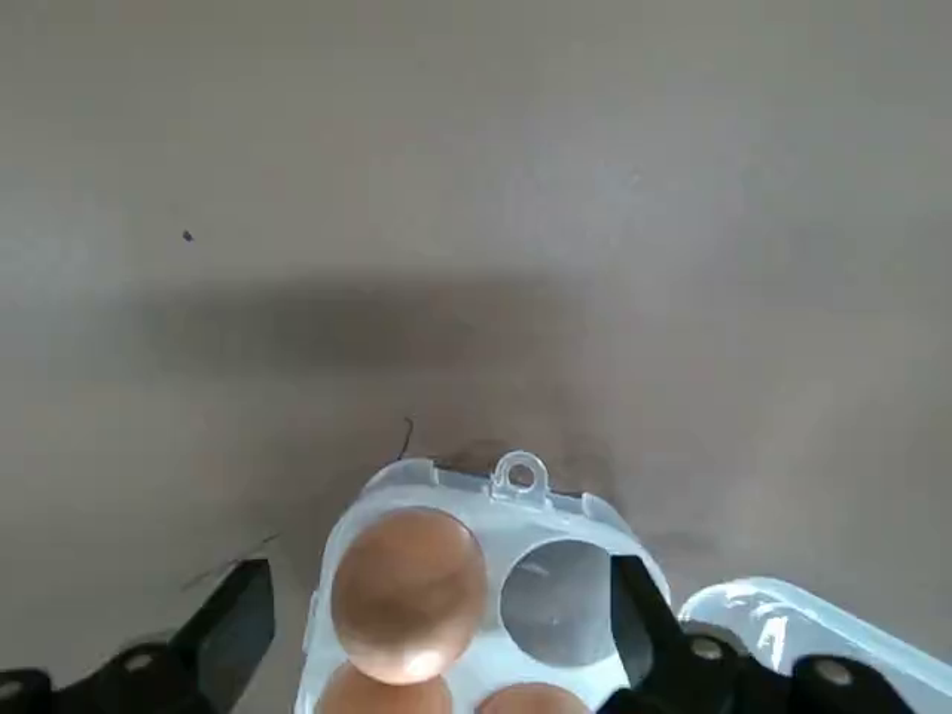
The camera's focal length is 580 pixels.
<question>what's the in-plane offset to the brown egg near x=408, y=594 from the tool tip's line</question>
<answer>0.9 cm to the left; 0.5 cm down</answer>
